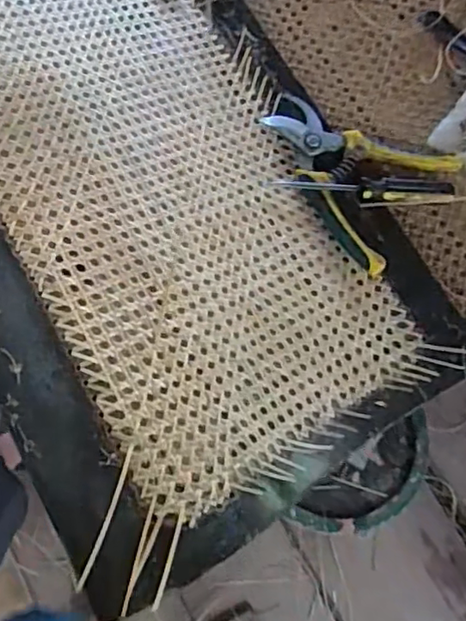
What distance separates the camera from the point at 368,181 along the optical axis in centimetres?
56.1

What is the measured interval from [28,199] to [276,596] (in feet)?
3.385

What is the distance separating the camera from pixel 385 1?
0.614 m

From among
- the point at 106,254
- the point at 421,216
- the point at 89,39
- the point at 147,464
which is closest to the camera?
the point at 147,464

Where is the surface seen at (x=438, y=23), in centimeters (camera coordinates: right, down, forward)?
(19.8, -28.8, 60.7)

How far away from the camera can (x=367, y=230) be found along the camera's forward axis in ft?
1.922

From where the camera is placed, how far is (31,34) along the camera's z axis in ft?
1.627

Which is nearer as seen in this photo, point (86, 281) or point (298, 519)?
point (86, 281)

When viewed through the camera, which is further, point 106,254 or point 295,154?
point 295,154

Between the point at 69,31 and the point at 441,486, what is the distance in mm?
1152

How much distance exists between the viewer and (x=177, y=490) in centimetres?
40.5

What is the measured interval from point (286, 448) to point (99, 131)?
1.013ft

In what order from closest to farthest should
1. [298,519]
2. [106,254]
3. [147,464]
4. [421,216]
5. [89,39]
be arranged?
[147,464], [106,254], [89,39], [421,216], [298,519]

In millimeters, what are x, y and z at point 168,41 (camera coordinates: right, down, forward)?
(-68, -274, 572)

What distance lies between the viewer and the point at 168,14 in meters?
0.586

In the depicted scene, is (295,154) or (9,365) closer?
(9,365)

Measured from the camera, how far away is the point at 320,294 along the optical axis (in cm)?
54.4

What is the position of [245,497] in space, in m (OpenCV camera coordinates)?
(0.005, 0.133, 0.429)

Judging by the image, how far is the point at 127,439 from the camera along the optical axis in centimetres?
40.5

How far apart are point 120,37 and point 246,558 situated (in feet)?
3.402

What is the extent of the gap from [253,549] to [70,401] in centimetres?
94.1

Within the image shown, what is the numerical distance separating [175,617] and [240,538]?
907mm

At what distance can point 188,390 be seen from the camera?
0.443m
